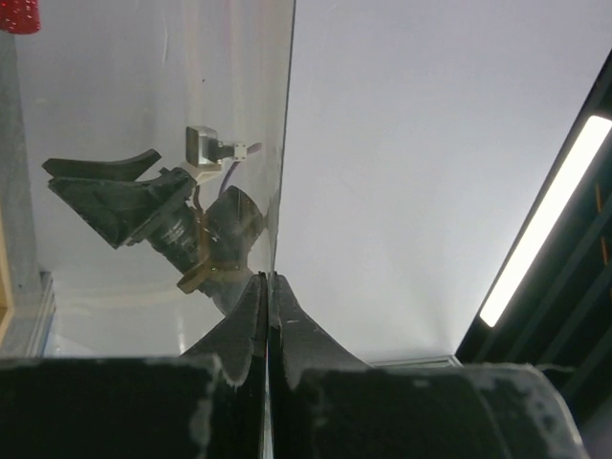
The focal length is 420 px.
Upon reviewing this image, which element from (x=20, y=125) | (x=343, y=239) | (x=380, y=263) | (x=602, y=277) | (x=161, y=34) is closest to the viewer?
(x=20, y=125)

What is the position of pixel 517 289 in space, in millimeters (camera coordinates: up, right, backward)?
(-313, 1097, -2236)

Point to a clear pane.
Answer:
(149, 96)

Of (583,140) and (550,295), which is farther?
(550,295)

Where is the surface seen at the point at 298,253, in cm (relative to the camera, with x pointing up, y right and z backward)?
(-4.6, -1.5, -77.6)

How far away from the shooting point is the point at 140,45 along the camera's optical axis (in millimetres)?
516

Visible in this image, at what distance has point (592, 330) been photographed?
1904mm

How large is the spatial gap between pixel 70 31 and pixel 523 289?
2.287m

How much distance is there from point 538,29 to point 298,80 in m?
0.407

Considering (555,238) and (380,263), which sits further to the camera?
(555,238)

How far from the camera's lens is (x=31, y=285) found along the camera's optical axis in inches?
20.12

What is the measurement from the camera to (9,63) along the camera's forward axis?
0.409m

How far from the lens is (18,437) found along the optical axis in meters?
0.028

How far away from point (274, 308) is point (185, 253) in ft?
1.231

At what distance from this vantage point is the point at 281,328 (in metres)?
0.093

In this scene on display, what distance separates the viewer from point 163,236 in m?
0.441

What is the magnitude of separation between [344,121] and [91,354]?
62.0 cm

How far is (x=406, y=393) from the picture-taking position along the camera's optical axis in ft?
0.106
